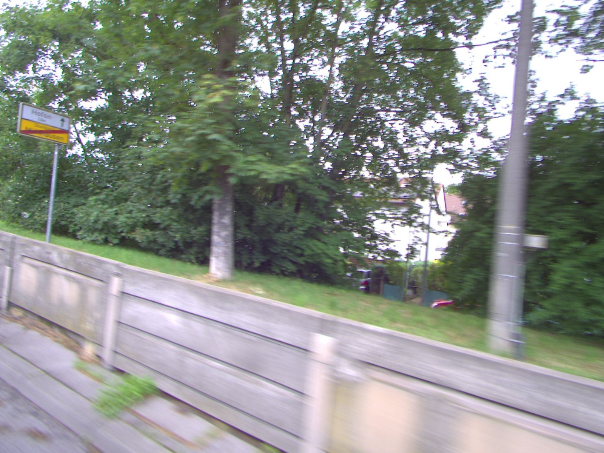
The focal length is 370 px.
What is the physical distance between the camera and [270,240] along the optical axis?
9.49 m

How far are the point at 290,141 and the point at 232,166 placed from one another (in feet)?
3.75

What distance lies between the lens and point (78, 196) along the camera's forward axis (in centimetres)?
1230

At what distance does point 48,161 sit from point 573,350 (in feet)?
44.6

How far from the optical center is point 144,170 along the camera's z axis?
33.4 feet

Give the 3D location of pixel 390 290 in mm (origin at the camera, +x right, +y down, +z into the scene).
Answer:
(4643, 3229, 19405)

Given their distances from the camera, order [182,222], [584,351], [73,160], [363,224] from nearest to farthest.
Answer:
1. [584,351]
2. [182,222]
3. [363,224]
4. [73,160]

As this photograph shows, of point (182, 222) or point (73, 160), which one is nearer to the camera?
point (182, 222)

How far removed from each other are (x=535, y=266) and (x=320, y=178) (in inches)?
215

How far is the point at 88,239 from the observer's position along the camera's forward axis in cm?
1006

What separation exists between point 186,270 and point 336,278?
456 centimetres

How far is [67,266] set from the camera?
149 inches

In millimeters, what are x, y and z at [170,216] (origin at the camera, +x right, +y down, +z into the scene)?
(-3002, -220, 8586)

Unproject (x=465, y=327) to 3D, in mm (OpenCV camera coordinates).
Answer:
(2817, 1674, 6327)

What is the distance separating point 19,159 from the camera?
1203 cm

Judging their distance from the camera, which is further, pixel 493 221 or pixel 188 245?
pixel 188 245

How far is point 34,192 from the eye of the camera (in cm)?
1163

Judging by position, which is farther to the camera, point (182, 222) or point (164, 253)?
point (164, 253)

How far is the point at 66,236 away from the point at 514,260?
41.6 ft

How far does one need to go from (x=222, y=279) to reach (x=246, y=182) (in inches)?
97.2

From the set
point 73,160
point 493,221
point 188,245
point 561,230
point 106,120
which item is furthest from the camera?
point 73,160

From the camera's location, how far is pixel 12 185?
11.1 metres

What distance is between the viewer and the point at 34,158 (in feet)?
36.8
